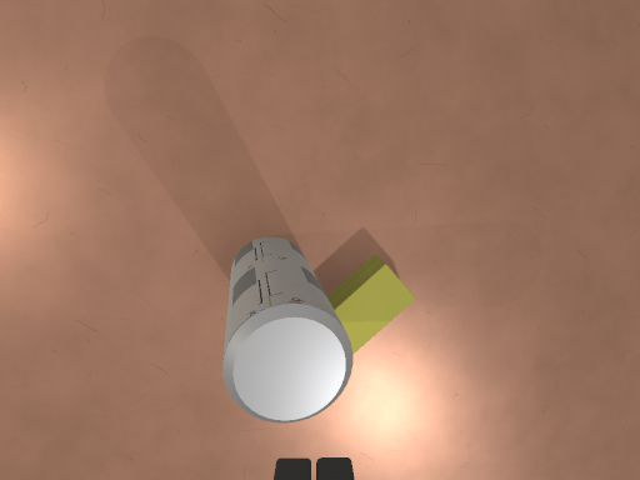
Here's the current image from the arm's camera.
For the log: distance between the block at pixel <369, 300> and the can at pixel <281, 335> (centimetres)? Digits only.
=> 13.1
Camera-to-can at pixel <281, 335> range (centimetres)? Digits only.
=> 16.6
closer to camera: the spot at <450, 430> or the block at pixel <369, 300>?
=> block at pixel <369, 300>
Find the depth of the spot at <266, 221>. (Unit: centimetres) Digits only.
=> 29.0
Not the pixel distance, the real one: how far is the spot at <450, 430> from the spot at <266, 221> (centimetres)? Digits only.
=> 23.3
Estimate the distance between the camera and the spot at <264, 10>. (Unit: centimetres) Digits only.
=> 26.2
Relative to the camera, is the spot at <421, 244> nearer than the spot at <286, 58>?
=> Nope
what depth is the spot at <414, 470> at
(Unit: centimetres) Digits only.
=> 35.8
